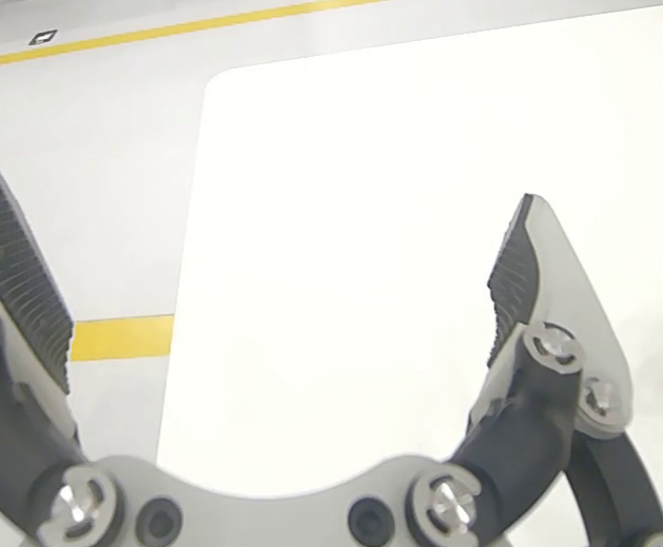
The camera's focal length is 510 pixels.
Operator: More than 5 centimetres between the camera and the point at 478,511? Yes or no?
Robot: Yes.
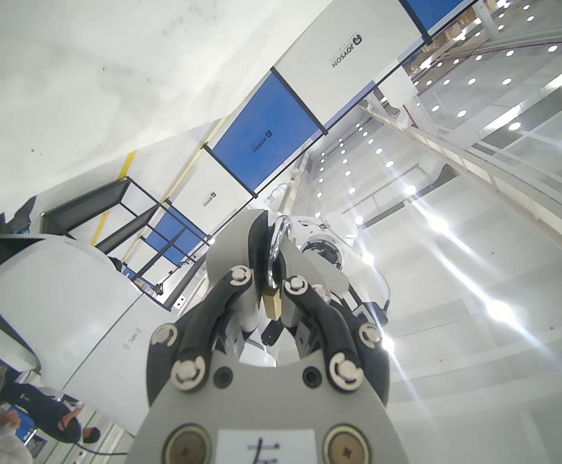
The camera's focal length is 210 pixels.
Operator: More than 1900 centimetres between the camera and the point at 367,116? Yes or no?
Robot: No.
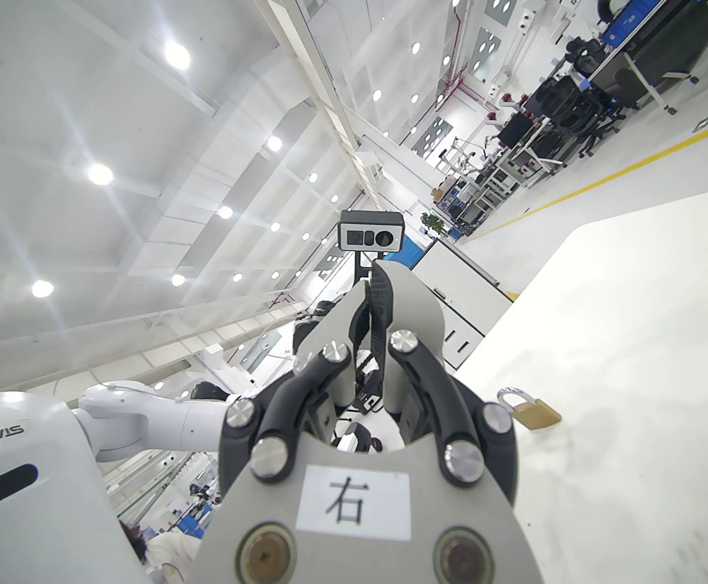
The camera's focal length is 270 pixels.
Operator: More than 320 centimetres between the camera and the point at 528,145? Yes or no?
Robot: Yes.
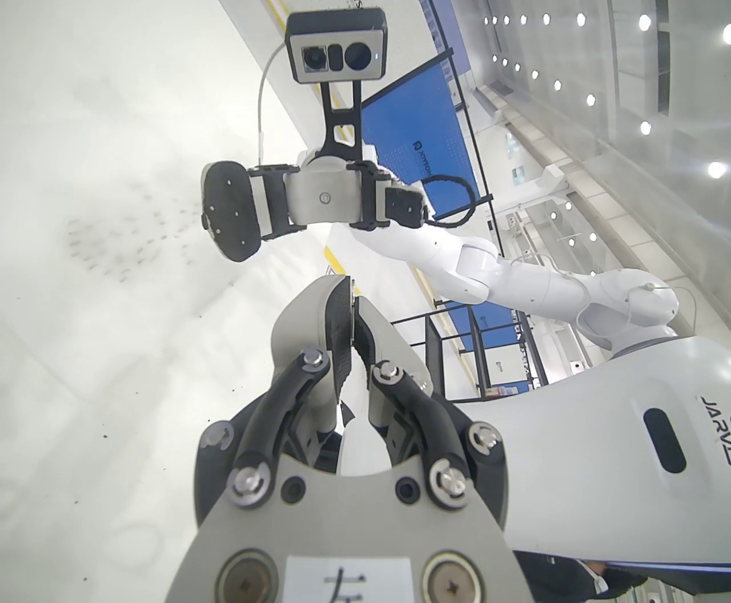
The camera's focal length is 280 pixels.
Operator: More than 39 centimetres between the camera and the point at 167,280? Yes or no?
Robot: No.
